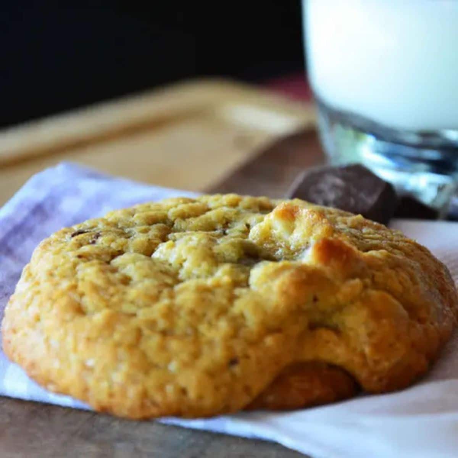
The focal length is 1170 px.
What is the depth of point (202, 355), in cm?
21.5
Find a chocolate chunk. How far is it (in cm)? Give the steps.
Position in the image: (347, 191)
Edge pixels: (295, 180), (395, 201)
Apparent span = √((395 − 295)² + (201 − 180)²) = 102 px
Physical span ≈ 2.6 cm
Distance = focal length × physical span / apparent span = 1170 × 2.6 / 102 = 29.8 cm
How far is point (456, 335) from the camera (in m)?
0.24
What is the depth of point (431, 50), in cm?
31.9
